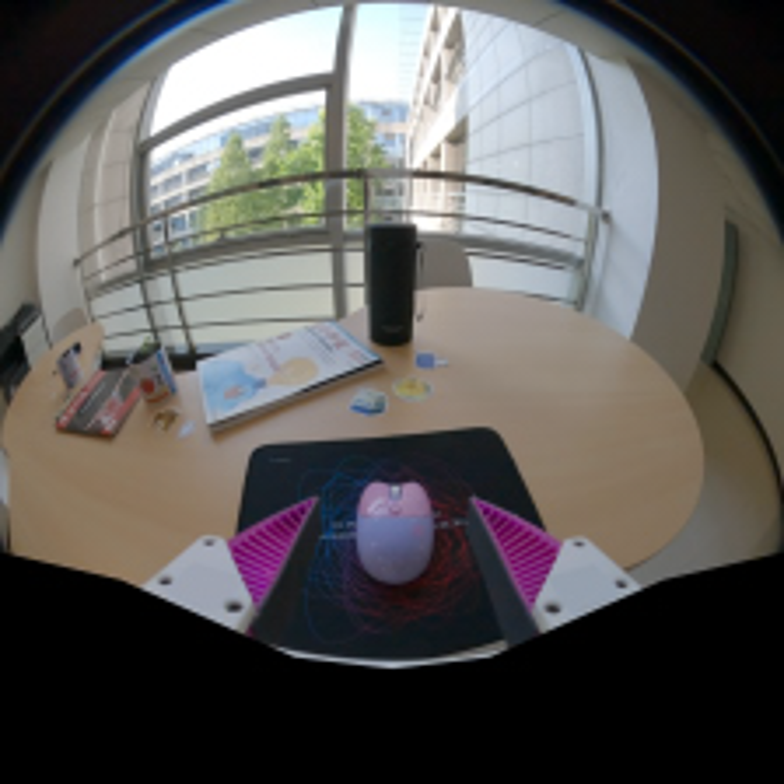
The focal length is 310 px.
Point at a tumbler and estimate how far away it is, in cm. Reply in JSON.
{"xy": [393, 281], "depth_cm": 47.2}
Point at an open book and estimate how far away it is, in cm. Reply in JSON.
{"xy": [281, 369], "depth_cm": 45.8}
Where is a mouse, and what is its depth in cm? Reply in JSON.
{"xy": [397, 533], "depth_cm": 22.0}
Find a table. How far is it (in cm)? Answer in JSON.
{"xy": [579, 404], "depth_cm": 41.9}
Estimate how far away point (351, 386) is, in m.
0.445
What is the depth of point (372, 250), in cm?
45.2
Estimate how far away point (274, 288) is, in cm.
160.4
